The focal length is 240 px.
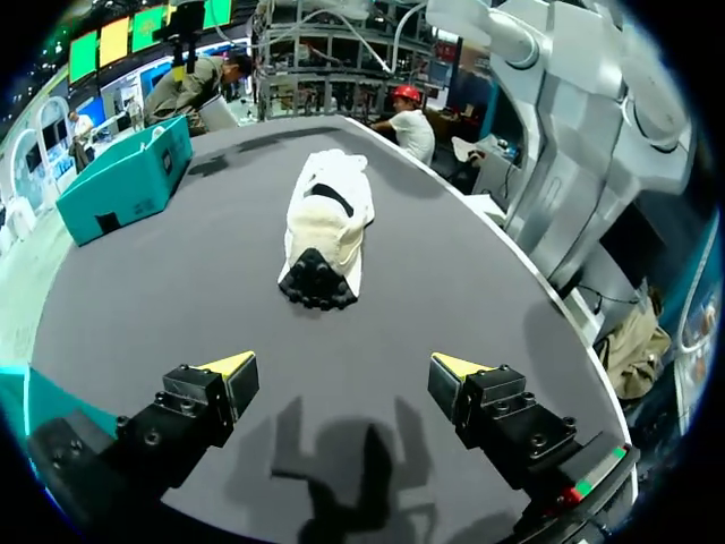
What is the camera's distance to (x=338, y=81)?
183.2 cm

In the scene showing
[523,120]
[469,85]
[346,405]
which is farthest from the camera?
[469,85]

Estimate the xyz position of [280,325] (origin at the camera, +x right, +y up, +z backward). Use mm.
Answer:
(-79, -58, -241)

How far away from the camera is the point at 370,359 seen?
22.7cm

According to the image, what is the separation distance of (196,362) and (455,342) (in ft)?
0.93

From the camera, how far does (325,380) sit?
0.21m

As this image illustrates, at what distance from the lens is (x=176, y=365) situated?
0.19 metres

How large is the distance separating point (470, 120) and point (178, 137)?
401.9 cm

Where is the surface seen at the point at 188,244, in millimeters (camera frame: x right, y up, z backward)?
(-260, 42, -309)

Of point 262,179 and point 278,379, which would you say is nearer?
point 278,379

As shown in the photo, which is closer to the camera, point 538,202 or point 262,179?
point 262,179

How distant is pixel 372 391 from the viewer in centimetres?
20.4

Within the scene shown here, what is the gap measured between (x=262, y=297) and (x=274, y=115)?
247.1 cm

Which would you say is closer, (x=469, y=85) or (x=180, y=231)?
(x=180, y=231)

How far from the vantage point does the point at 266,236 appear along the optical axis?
0.33 metres

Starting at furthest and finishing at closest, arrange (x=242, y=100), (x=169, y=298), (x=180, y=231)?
(x=242, y=100) → (x=180, y=231) → (x=169, y=298)

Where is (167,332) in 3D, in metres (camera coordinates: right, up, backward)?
(-0.221, -0.072, -0.211)

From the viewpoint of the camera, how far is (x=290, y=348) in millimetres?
226

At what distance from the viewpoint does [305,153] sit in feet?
1.83

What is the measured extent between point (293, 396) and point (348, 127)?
34.87 inches

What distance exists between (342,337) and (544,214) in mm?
638

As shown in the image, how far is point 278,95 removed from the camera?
5.785 ft

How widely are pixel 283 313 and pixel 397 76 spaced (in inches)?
110.37
